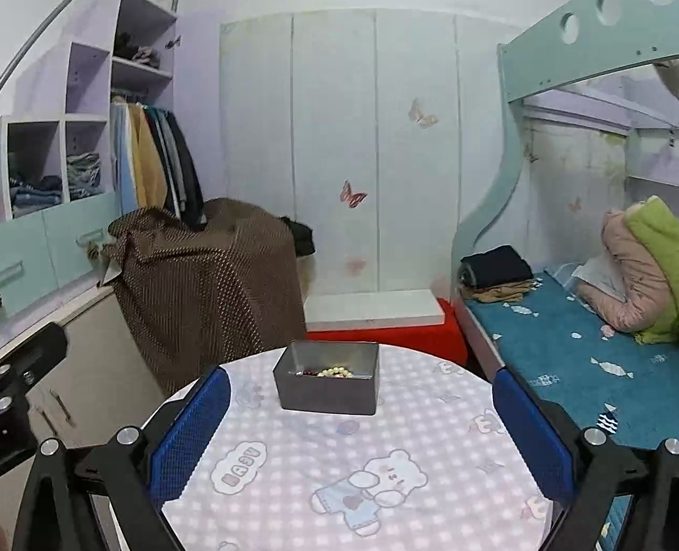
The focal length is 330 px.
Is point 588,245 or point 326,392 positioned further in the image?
point 588,245

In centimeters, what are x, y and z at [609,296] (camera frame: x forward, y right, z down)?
(100.8, 111.2, 8.8)

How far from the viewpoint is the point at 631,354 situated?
2.590ft

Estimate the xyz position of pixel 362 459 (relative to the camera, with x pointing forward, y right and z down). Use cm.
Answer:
(35.4, 2.5, 22.5)

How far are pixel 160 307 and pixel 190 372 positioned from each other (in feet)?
0.788

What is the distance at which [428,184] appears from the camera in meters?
1.460

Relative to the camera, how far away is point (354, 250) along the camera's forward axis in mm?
1592

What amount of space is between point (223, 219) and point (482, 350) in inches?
45.99

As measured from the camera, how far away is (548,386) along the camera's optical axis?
2.527ft

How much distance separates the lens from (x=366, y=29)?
1219 mm

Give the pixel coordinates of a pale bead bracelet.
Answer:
[336,371]

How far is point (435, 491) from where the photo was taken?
293mm

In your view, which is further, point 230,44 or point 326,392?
point 230,44

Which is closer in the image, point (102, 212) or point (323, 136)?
point (102, 212)

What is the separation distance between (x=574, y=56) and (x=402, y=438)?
116.5cm

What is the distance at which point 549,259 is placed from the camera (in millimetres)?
1508

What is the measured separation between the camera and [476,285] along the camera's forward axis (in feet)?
4.271

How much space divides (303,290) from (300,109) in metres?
0.894
